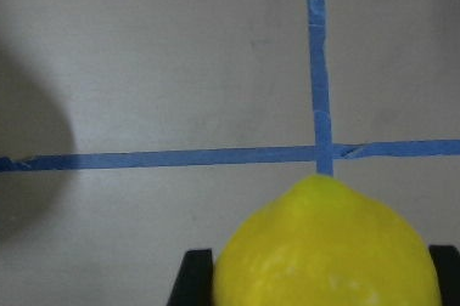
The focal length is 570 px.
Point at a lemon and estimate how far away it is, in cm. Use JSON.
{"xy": [325, 279], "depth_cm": 11.8}
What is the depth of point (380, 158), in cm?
33.4
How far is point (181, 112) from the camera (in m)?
0.330
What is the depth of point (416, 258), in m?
0.131
